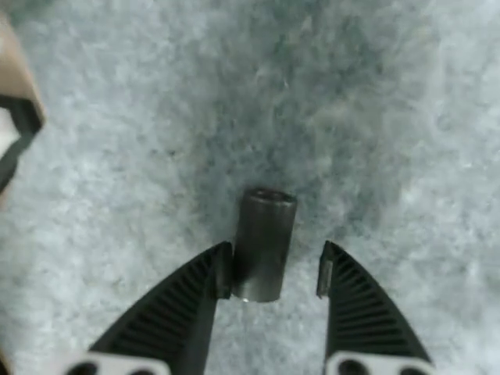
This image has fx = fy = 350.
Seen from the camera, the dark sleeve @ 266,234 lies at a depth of 110mm.
